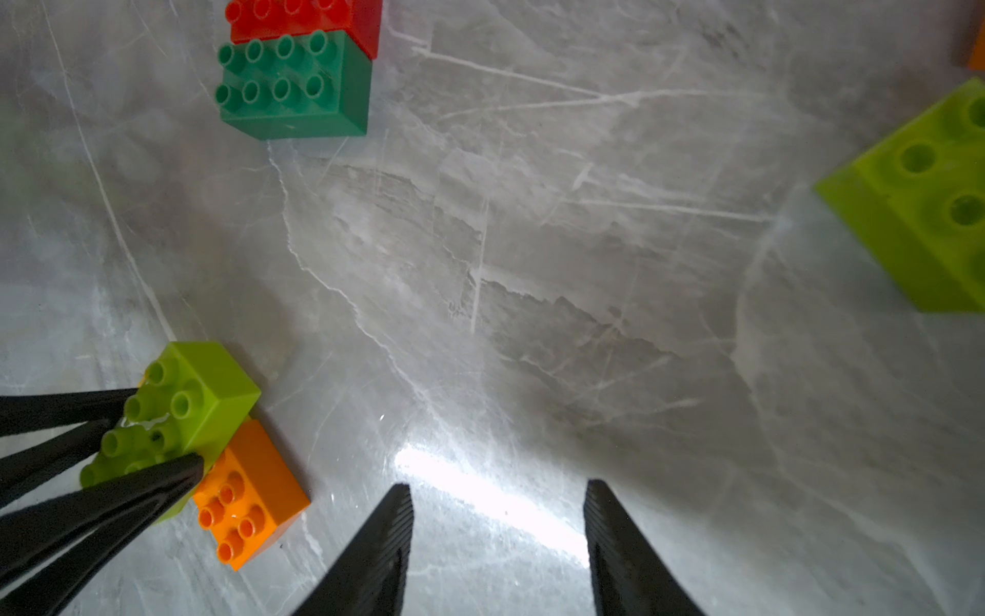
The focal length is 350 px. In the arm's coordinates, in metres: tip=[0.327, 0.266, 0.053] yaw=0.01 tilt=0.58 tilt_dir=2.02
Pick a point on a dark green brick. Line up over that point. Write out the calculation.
Dark green brick: at (293, 85)
Where the gripper would land: (521, 450)
Offset right in the image ≈ -0.091 m
Offset up in the image ≈ 0.138 m
Image right, in the arm's axes = (cos(yaw), sin(yaw)) = (cos(0.01), sin(0.01)) = (1.000, 0.010)
Image up, in the arm's axes = (-sin(yaw), cos(yaw)) = (-0.010, 1.000)
Move = offset right × image right + offset up × image up = -0.091 × (1.000, 0.010) + 0.138 × (-0.010, 1.000) = (-0.092, 0.137) m
New position = tip + move = (0.327, 0.266) + (-0.092, 0.137) = (0.235, 0.403) m
Distance to move = √((-0.092)² + 0.137²) = 0.165 m
Already lined up (within 0.02 m)? 0.165 ≥ 0.02, so no
